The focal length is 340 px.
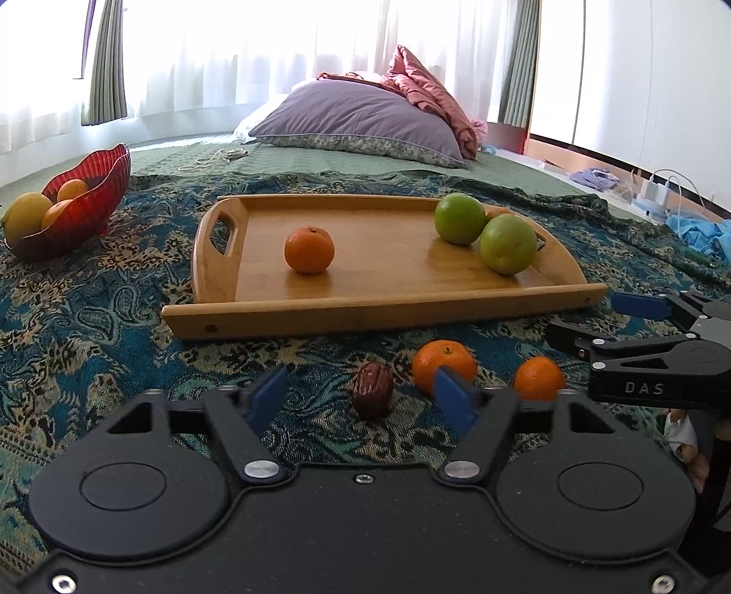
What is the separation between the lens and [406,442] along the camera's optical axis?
15.1 cm

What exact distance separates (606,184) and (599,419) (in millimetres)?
1308

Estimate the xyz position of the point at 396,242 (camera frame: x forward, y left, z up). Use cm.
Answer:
(34.8, -3.4, 4.7)

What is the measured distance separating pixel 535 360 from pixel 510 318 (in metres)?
0.086

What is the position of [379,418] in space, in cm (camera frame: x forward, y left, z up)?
(16.3, -0.8, -6.6)

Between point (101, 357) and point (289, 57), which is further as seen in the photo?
point (289, 57)

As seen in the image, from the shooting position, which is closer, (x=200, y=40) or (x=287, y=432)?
(x=287, y=432)

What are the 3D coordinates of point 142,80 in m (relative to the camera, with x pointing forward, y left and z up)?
(1.188, 1.098, 1.031)

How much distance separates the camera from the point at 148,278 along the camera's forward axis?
254 millimetres

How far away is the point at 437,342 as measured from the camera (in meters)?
0.186

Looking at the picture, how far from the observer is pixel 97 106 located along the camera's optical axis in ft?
3.385

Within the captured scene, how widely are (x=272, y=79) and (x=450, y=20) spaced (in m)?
0.983

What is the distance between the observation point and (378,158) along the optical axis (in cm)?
92.8

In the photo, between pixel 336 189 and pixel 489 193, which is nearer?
pixel 336 189

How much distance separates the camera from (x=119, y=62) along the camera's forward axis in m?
1.014

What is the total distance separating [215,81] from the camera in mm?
1321

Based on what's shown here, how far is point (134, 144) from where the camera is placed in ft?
4.364

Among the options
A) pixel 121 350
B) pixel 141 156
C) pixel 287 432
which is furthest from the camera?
pixel 141 156

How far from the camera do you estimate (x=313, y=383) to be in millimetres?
181

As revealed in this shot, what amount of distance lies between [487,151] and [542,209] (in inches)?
36.86

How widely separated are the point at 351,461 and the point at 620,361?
14.1 centimetres

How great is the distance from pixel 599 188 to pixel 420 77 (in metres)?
0.779

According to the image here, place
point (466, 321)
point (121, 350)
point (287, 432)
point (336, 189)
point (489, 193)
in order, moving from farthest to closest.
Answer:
point (489, 193), point (336, 189), point (466, 321), point (121, 350), point (287, 432)
